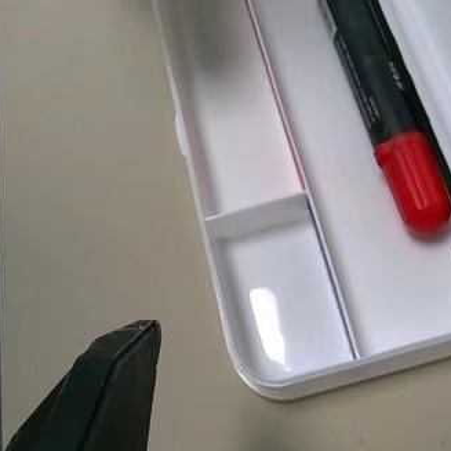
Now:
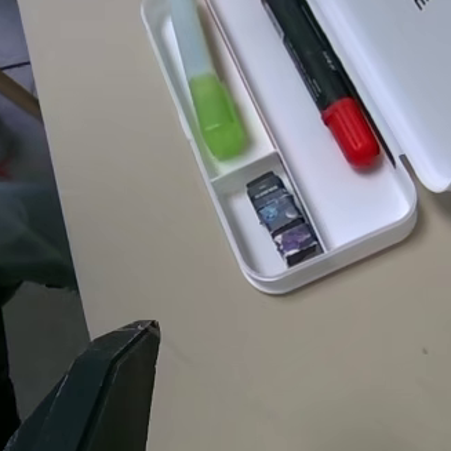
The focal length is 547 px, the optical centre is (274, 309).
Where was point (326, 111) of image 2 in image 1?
[382, 145]
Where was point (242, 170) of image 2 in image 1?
[252, 210]
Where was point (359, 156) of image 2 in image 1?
[422, 218]
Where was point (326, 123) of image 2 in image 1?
[380, 163]
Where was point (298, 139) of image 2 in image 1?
[337, 180]
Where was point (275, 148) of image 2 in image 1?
[303, 187]
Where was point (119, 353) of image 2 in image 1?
on the gripper
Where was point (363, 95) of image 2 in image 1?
[439, 134]
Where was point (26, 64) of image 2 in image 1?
hidden
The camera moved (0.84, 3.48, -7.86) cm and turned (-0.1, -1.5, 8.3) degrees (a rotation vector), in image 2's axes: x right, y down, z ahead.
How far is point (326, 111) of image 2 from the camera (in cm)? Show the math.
In image 1: (382, 145)
Lens distortion: small
Without the rotation = (382, 145) rotated by (0.1, 1.5, -8.3) degrees = (372, 128)
Disparity in x = 372 - 326 = 46 px
Pixels from centre = 372 - 274 = 98 px
Depth = (focal length · move right - pixels from centre · move ahead) / disparity = (547 · 0.84 - 98 · (-7.86)) / 46 = (459.48 - (-770.28)) / 46 = 1229.76 / 46 = 26.7 cm
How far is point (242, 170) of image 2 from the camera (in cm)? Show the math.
In image 1: (252, 210)
Lens distortion: small
Without the rotation = (252, 210) rotated by (0.1, 1.5, -8.3) degrees = (252, 212)
Disparity in y = 212 - 170 = 42 px
Pixels from centre = 212 - 309 = -97 px
Depth = (focal length · move down - pixels from centre · move ahead) / disparity = (547 · 3.48 - (-97) · (-7.86)) / 42 = (1903.56 - 762.42) / 42 = 1141.14 / 42 = 27.2 cm
